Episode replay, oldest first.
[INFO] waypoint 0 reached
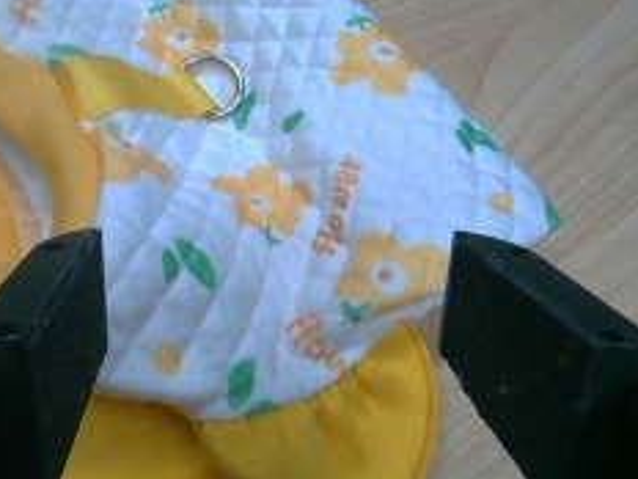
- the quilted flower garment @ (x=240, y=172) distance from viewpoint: 179 mm.
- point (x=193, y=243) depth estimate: 139 mm.
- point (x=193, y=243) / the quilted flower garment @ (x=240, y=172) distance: 45 mm.
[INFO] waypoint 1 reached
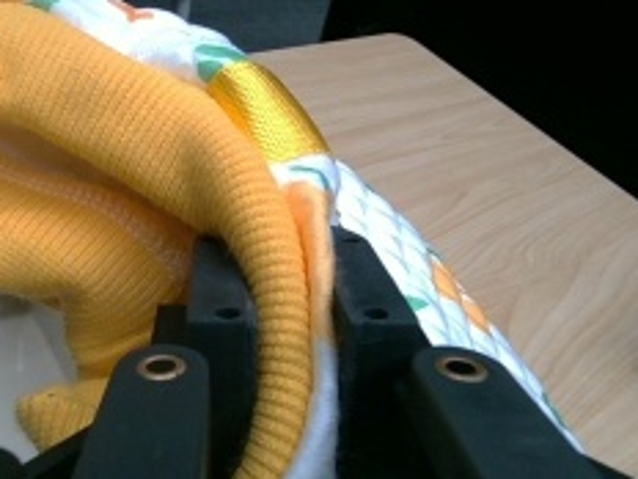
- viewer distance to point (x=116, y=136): 87 mm.
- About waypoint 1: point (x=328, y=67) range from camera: 599 mm.
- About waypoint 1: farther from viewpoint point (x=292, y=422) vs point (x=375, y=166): Point (x=375, y=166).
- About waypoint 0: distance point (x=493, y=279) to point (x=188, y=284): 69 mm.
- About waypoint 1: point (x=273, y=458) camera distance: 77 mm.
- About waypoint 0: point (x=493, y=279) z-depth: 92 mm.
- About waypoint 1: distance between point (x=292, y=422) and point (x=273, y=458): 5 mm.
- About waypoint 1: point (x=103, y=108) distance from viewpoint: 87 mm.
